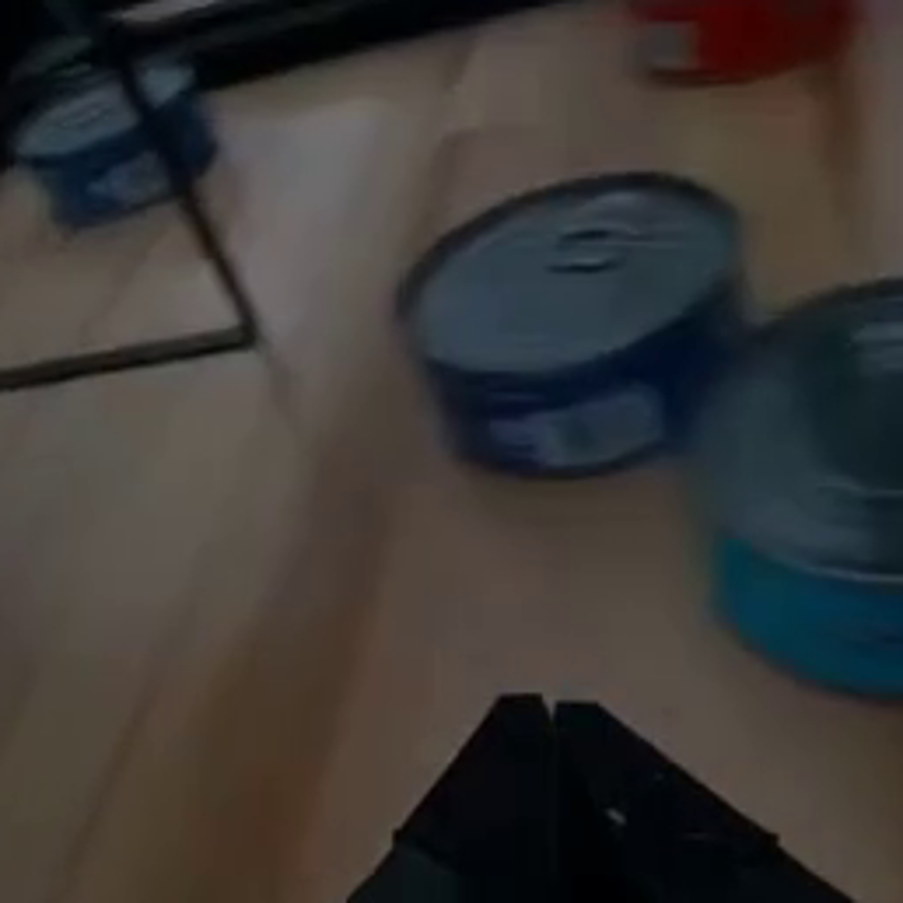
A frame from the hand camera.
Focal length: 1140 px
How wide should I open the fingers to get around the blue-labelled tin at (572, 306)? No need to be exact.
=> roughly 7 centimeters
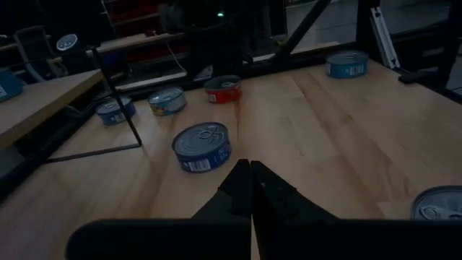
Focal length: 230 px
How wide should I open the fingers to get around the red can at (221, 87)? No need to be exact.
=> roughly 7 centimeters
